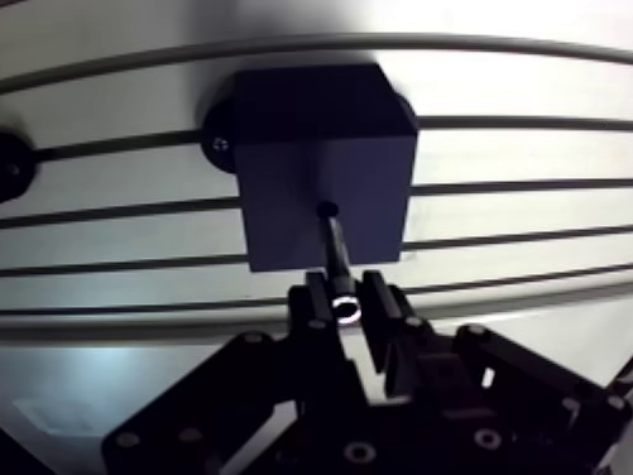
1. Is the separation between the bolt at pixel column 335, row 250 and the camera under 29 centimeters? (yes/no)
Yes.
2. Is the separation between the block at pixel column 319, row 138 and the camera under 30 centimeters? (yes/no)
Yes.
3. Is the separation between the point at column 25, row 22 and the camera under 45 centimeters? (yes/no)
Yes.
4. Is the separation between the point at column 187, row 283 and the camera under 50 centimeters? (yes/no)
Yes.
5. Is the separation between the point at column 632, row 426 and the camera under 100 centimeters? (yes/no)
No.
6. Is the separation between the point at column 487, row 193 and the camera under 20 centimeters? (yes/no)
No.
